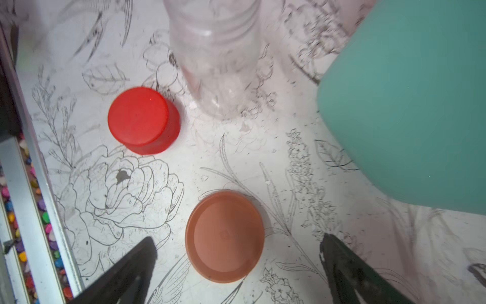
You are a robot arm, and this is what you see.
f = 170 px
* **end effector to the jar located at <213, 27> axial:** 2 in.
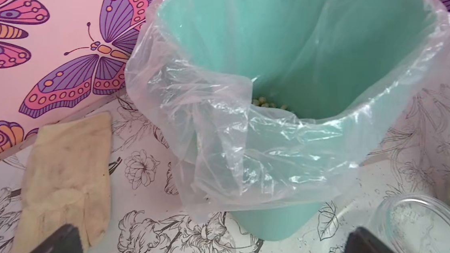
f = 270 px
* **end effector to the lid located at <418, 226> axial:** 7 in.
